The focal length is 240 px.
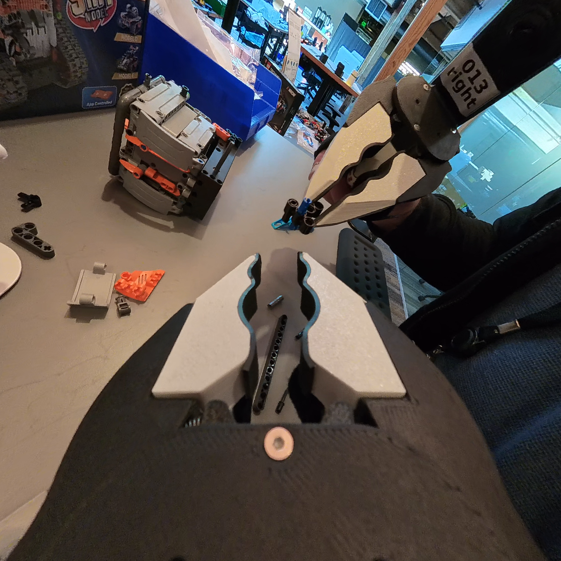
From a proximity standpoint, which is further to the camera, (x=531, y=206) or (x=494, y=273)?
(x=531, y=206)

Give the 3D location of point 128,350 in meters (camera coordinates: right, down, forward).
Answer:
(-0.117, 0.054, 0.181)

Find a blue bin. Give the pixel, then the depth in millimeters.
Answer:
(206, 82), 383 millimeters

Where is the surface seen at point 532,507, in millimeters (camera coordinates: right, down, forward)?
(155, 140, 145)

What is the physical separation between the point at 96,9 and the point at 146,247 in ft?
0.835

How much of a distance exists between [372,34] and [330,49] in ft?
3.319

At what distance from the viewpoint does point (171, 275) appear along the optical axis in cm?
23.6

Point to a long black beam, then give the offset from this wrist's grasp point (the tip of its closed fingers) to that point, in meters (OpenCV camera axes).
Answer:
(271,361), offset (-0.010, 0.096, 0.082)

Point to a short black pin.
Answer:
(275,301)

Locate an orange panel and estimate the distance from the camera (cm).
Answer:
[139,283], 21.1 cm

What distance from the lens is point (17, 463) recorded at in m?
0.127

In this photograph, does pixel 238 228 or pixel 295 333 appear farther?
pixel 238 228

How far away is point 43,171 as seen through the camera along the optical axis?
23.0 cm

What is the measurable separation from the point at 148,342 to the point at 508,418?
249mm

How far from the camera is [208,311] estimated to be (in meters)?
0.090

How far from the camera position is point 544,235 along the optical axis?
0.218 metres

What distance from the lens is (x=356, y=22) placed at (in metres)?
4.669

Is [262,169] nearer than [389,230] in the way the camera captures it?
No

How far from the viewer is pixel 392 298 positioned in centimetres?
246.2

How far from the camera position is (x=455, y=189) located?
3.552 metres

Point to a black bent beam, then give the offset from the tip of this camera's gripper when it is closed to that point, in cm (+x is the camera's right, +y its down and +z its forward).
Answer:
[33, 239], offset (-19.4, -1.7, 3.3)

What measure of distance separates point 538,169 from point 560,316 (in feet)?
12.993

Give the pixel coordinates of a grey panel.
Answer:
(91,288)
